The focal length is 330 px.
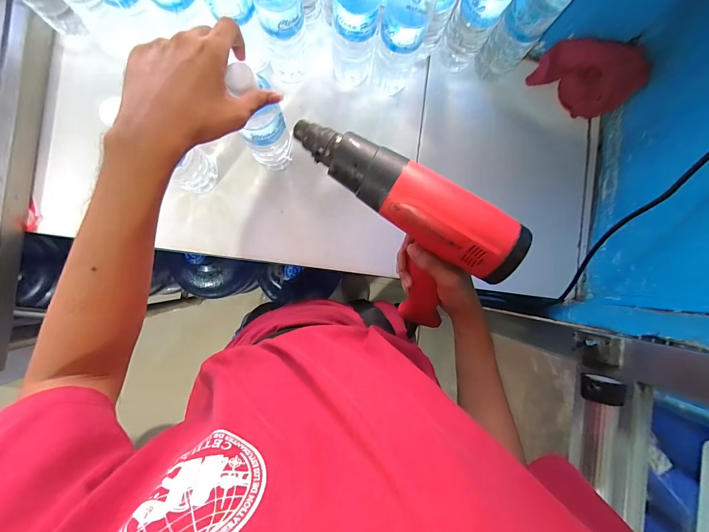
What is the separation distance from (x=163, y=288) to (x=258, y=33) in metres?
0.856

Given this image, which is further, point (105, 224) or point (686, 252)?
point (686, 252)

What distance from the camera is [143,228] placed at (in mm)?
280

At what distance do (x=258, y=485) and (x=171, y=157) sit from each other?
24.5cm

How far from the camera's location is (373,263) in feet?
1.753

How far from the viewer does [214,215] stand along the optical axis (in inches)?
20.64

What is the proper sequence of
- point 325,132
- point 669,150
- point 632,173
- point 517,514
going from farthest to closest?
point 632,173 → point 669,150 → point 325,132 → point 517,514

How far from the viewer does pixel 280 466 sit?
20.6cm

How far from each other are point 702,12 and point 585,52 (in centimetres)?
12.7

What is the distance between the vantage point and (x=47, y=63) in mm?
499

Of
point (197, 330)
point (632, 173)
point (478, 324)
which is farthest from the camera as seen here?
point (197, 330)

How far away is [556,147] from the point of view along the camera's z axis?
568 millimetres

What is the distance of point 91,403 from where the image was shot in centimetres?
26.0

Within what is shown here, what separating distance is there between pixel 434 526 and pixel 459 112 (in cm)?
56.5

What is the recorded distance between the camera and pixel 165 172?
27.1 centimetres

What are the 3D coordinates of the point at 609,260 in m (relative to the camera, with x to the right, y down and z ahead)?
(0.391, -0.008, 0.513)

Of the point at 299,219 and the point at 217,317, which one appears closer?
the point at 299,219

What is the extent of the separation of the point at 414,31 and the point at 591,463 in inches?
21.75

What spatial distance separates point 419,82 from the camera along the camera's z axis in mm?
552

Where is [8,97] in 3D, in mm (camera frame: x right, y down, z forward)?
(-485, -236, 469)

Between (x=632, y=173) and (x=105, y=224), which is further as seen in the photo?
(x=632, y=173)

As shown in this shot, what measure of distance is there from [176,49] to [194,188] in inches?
10.96

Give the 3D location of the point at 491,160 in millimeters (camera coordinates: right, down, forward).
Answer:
(237, -182, 580)
